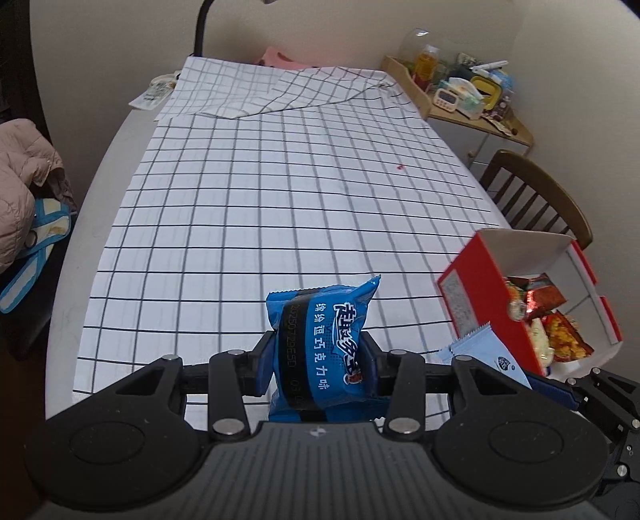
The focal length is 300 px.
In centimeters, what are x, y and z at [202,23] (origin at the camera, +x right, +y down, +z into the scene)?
(-29.7, -62.6, 53.8)

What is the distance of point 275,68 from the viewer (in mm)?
711

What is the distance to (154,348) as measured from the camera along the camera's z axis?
0.27 m

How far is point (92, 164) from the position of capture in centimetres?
88.1

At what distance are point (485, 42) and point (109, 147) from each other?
4.471ft

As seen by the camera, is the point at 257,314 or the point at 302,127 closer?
the point at 257,314

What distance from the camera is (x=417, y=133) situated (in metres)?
0.69

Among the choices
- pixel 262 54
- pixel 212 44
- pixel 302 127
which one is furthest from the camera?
pixel 262 54

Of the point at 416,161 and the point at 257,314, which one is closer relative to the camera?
the point at 257,314

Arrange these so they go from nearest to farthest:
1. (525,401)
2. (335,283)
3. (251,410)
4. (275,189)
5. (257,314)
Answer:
(525,401), (251,410), (257,314), (335,283), (275,189)

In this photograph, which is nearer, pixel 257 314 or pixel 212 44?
pixel 257 314

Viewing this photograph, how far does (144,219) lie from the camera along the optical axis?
0.37 meters

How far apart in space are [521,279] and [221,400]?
0.49 metres

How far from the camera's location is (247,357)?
104 millimetres

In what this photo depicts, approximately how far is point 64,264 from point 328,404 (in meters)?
0.39

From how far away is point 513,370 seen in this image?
15.1cm

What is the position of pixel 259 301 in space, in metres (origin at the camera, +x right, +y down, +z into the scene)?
(-0.066, 0.040, 0.335)

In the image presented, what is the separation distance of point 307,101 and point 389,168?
0.30m

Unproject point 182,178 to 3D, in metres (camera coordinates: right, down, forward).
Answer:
(-0.214, -0.140, 0.428)

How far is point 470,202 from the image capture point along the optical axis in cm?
55.1

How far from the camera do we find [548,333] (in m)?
0.33

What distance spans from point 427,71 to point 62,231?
1212mm

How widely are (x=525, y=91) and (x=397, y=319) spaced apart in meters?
1.24
